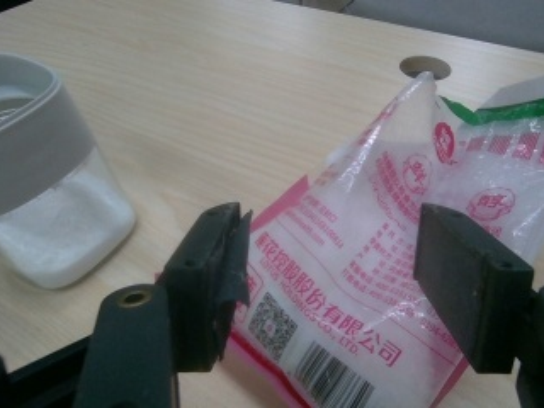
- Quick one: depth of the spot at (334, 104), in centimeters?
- around 32.2 cm
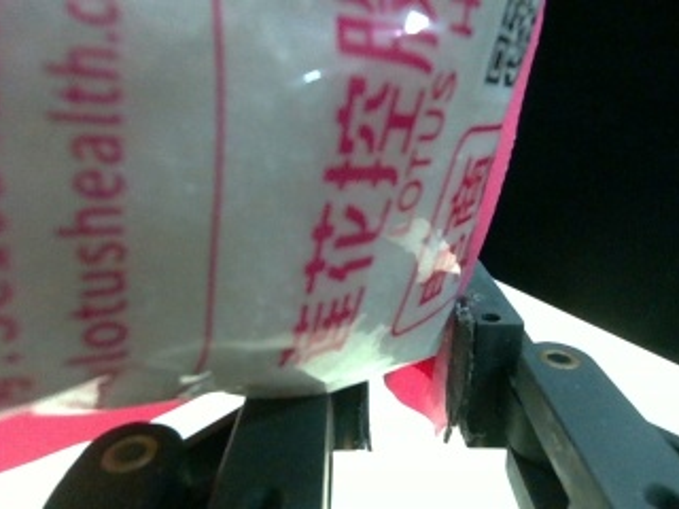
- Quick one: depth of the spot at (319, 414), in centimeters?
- around 6.2 cm
